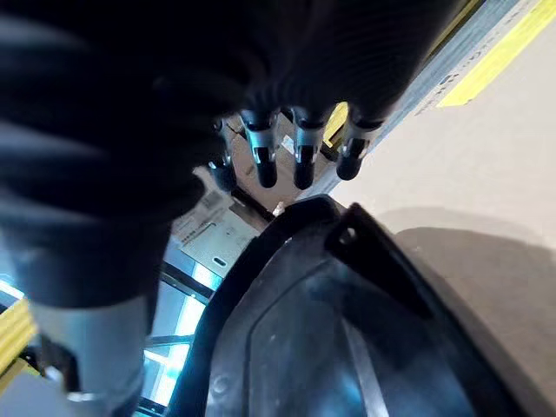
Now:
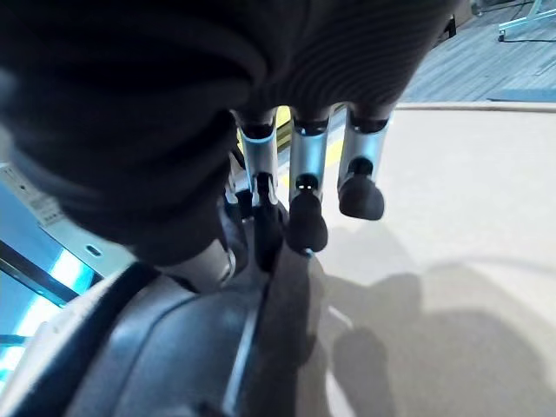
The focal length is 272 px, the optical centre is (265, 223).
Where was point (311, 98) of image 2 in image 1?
on the gripper
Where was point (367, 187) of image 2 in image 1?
moved
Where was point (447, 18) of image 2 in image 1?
on the gripper
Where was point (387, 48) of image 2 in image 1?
on the gripper
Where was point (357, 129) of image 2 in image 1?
on the gripper
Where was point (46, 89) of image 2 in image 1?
on the gripper
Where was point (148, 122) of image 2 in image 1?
on the gripper
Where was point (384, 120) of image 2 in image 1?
on the gripper
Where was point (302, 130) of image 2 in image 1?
on the gripper
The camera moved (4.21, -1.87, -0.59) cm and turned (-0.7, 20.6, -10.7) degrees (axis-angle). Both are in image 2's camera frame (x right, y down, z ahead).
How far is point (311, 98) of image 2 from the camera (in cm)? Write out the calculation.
Match in image 1: it moves with the camera, so can't triangulate
Depth: about 8.0 cm
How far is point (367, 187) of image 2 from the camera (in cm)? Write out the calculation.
Match in image 1: it moved, so can't triangulate
Depth: about 10.4 cm
